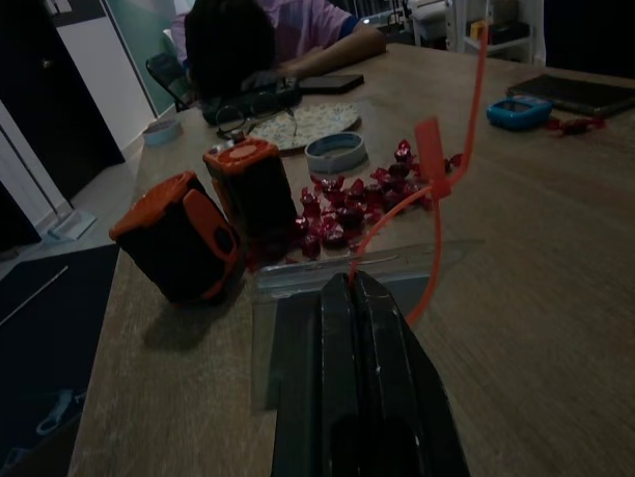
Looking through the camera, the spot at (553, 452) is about 194 mm away.
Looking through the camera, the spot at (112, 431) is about 272 mm away.
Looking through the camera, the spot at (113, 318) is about 376 mm away.
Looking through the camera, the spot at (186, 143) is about 793 mm away.
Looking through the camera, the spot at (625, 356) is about 225 mm away.
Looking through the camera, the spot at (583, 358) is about 230 mm away.
